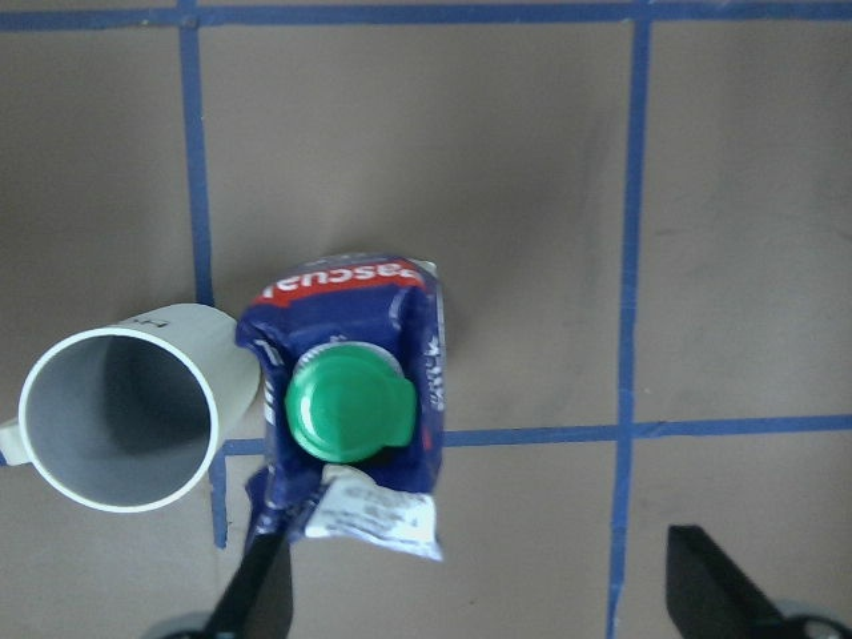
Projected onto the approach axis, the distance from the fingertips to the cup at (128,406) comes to 18.5 cm.
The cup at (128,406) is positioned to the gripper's left.
